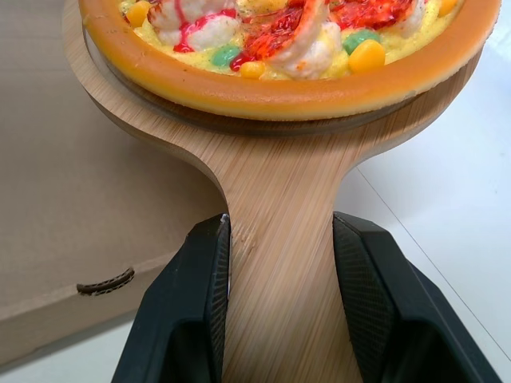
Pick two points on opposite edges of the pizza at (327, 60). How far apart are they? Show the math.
Physical span ≈ 12.7 cm
Opposite edges: (108, 60), (468, 60)
Span in pixels = 468 - 108 = 360 px
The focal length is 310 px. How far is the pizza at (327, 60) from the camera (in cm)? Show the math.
Distance = focal length * physical span / span in pixels = 310 * 12.7 / 360 = 10.9 cm
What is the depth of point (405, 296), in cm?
6.0
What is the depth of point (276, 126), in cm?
10.9
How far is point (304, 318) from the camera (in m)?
0.082
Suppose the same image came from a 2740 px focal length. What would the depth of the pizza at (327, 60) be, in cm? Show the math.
Distance = focal length * physical span / span in pixels = 2740 * 12.7 / 360 = 96.7 cm
